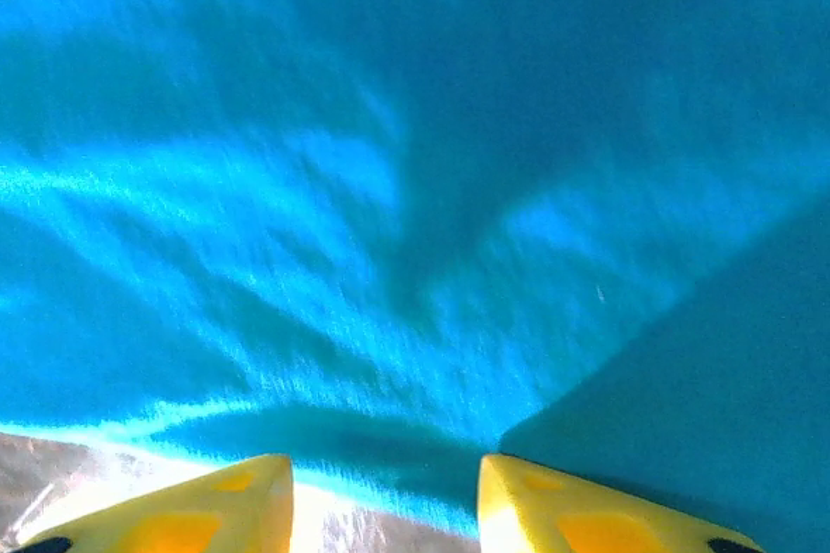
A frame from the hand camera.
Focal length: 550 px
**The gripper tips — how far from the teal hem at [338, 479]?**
1.9cm.

